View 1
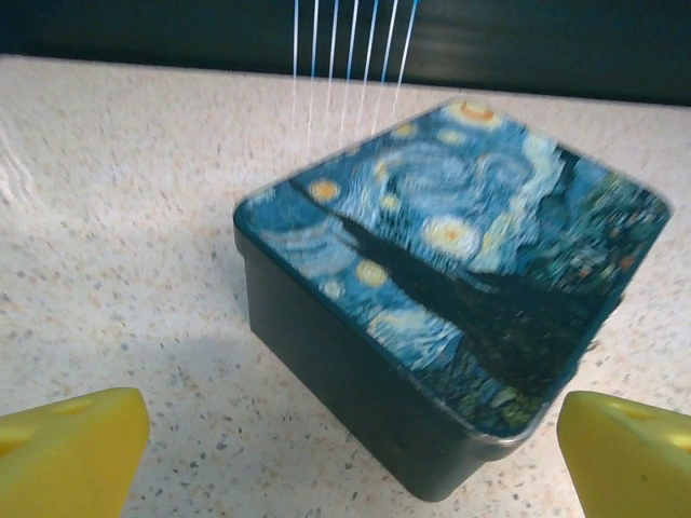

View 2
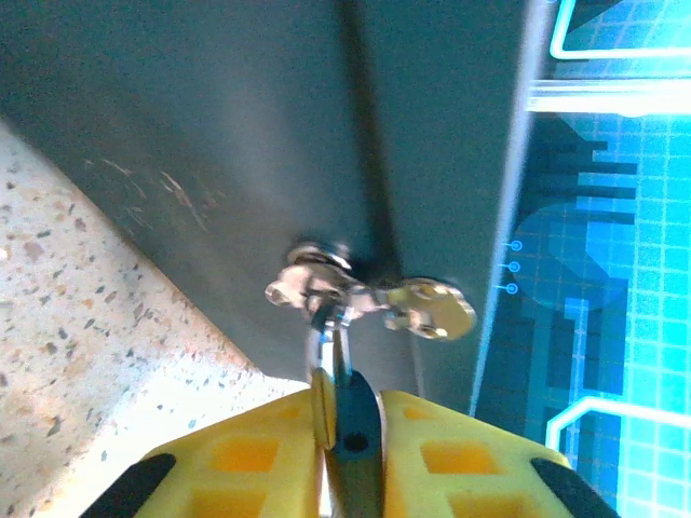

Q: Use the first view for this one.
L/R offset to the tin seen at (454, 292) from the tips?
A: right: 1.4 inches
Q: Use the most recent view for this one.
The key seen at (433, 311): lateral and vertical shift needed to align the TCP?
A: right: 0.6 inches, up: 1.2 inches
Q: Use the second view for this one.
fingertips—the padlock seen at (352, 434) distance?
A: 0.9 inches
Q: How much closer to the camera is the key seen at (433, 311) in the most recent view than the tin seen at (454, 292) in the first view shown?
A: 2.8 inches
